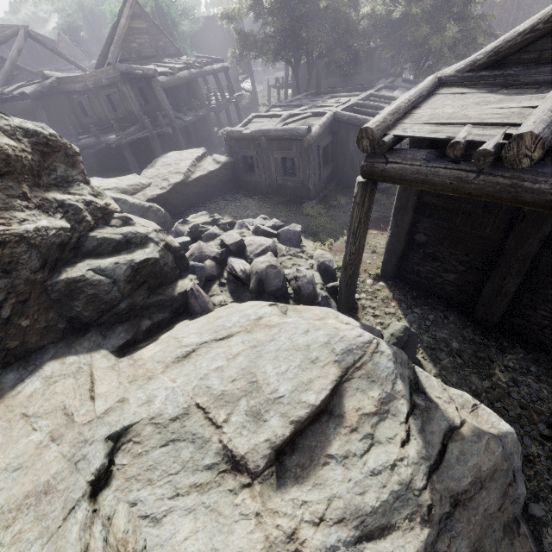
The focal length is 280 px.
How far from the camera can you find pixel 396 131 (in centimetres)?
469

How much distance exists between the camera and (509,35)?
4523 mm

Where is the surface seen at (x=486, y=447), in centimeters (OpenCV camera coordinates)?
(297, 242, 390)

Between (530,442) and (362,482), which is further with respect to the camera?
(530,442)

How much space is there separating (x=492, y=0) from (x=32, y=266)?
232 ft

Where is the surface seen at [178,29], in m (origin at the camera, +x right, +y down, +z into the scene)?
(-9.58, -24.10, 27.02)

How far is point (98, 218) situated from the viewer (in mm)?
6137

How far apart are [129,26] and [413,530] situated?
24.9 metres

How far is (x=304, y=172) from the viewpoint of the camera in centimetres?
1223

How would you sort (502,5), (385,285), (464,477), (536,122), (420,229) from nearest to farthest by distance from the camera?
(536,122), (464,477), (420,229), (385,285), (502,5)

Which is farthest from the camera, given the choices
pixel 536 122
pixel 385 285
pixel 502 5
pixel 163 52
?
pixel 502 5

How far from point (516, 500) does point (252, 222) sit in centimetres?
924

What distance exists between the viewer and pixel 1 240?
162 inches

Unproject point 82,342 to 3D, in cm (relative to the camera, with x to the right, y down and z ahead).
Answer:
(-360, 124, 514)

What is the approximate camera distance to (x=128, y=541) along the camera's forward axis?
307cm

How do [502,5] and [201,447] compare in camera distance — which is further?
[502,5]

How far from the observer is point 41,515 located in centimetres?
283

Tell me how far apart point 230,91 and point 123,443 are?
27538mm

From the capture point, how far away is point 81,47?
118ft

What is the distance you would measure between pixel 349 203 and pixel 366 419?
10.3m

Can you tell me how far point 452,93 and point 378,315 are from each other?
16.3ft

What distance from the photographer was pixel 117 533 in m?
3.09

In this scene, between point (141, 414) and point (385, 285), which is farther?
point (385, 285)
